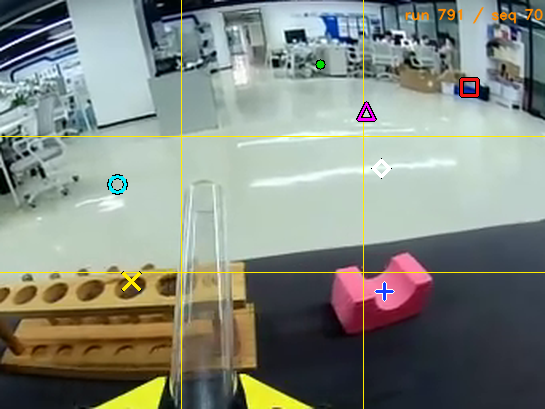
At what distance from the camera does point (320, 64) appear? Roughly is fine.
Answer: 20 ft
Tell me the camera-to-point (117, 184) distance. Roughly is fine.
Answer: 9 ft
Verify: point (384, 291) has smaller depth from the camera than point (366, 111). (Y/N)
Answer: Y
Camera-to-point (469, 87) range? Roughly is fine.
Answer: 17 ft
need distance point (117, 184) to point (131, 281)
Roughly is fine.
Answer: 9 ft
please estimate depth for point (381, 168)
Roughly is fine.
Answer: 9 ft
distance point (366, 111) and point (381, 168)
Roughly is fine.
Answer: 6 ft
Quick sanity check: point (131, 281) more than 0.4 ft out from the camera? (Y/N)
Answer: Y
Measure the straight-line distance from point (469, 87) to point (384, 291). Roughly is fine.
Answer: 21 ft
